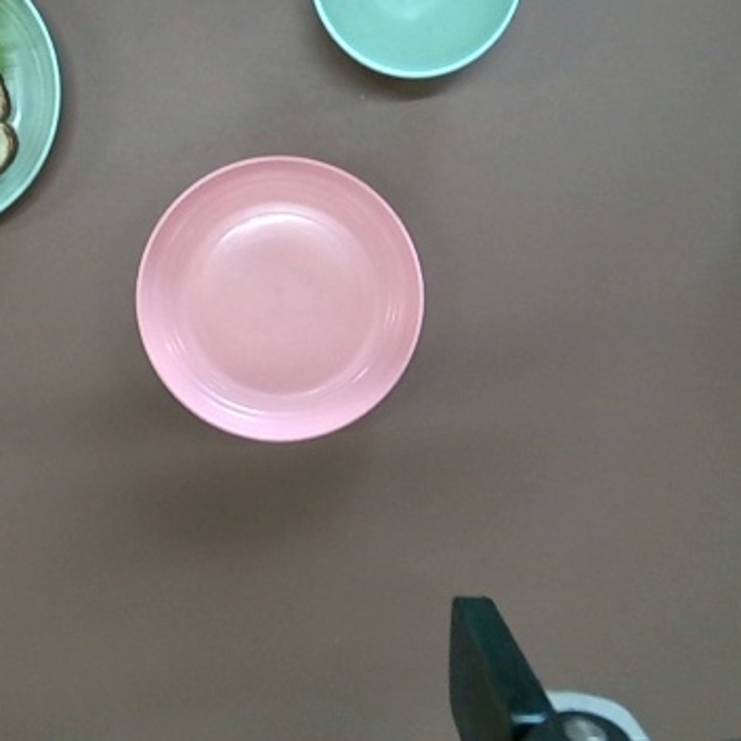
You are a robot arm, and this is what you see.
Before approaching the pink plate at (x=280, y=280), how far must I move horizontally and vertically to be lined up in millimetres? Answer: right 20, up 46
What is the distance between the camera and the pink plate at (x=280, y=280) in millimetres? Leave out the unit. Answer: 575
